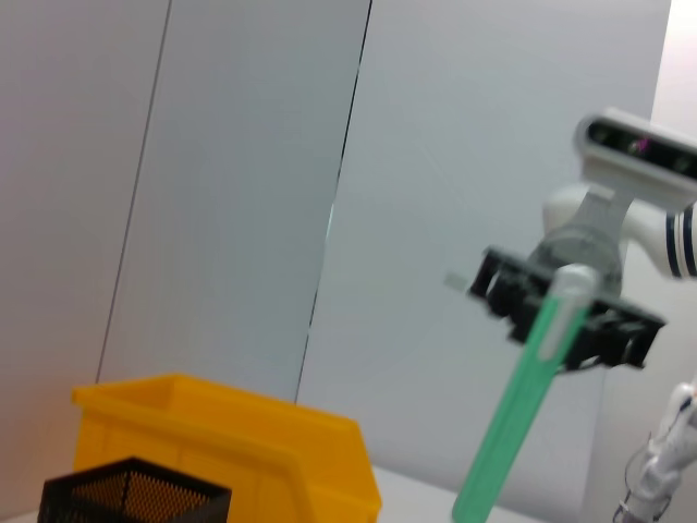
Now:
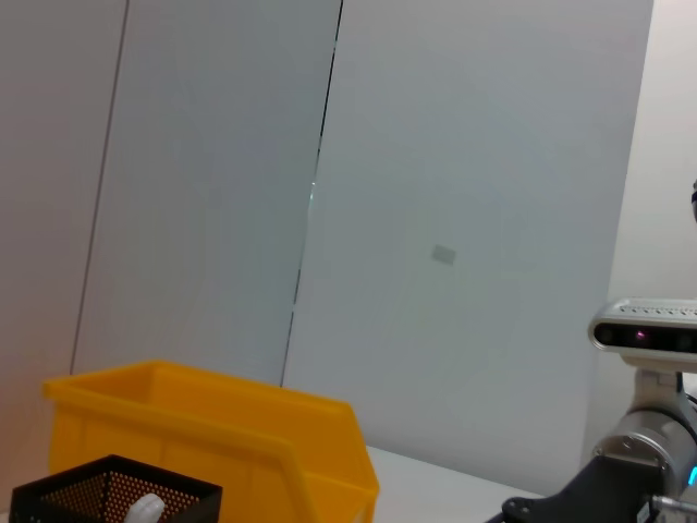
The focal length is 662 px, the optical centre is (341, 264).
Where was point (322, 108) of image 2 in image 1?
[344, 138]
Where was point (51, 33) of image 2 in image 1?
[95, 69]
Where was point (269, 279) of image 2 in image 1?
[287, 300]
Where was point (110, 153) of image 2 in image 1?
[143, 178]
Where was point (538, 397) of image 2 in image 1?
[544, 425]
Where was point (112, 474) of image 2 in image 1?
[132, 473]
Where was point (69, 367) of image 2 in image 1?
[95, 376]
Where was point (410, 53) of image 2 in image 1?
[429, 89]
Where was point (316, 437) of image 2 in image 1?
[323, 452]
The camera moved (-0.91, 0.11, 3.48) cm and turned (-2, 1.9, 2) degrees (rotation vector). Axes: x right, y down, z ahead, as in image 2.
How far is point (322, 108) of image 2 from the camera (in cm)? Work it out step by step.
In image 1: (344, 138)
Lens distortion: small
With the camera's turn undone = (344, 138) rotated by (2, -1.9, -2) degrees = (317, 114)
Shift in y = 114 - 108 = 6 px, too small to triangulate
Depth ≈ 93.1 cm
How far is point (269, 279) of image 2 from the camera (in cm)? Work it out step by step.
In image 1: (287, 300)
Lens distortion: small
With the camera's turn undone = (287, 300) rotated by (2, -1.9, -2) degrees = (266, 279)
Shift in x = 266 - 269 = -3 px, too small to triangulate
Depth ≈ 85.9 cm
